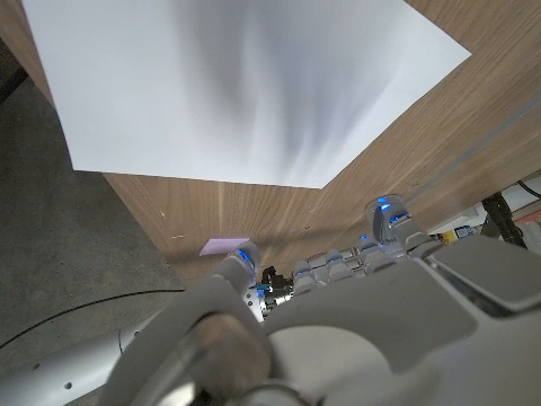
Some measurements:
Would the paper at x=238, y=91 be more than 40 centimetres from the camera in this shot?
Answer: no
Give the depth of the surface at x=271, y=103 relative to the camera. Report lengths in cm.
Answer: ~21.3 centimetres
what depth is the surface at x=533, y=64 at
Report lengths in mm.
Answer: ~217 millimetres
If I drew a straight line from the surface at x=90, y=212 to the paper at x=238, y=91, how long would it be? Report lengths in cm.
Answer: ~98.8 centimetres
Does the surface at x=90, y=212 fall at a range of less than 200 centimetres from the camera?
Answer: yes
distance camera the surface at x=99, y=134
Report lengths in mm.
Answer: ~217 millimetres
